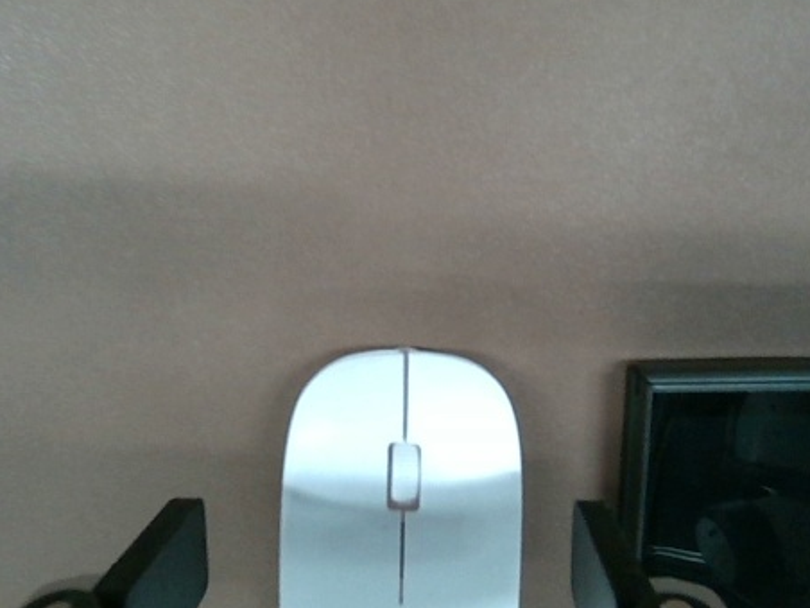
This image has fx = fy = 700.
1. how much to move the arm left or right and up or down so it lines up with the mouse seen at x=400, y=521
right 0.003 m, up 0.010 m
